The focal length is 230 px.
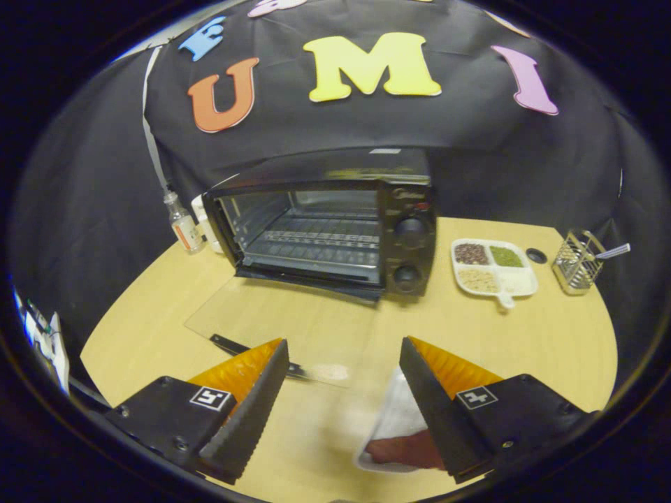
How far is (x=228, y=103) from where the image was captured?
51.9cm

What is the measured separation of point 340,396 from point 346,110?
0.70m

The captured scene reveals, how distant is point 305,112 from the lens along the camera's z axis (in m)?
0.52

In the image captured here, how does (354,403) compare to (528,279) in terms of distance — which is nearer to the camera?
(354,403)

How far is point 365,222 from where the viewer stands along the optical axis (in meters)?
0.45

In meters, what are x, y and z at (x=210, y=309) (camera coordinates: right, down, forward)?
(-0.229, 0.120, 0.352)

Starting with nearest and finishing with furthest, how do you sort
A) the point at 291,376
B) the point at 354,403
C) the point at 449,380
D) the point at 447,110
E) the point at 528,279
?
the point at 449,380, the point at 354,403, the point at 291,376, the point at 528,279, the point at 447,110

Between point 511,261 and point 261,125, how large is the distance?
773mm

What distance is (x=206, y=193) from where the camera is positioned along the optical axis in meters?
0.31

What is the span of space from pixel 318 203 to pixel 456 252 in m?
0.33

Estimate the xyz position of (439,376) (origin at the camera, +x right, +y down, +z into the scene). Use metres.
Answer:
(0.050, 0.071, 0.085)

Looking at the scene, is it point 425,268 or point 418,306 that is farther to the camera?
point 418,306

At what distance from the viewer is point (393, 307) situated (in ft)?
1.04

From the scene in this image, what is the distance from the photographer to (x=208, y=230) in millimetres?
451

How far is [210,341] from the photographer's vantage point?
0.29m

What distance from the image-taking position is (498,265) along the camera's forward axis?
1.076ft

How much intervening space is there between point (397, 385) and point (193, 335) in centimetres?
32.6
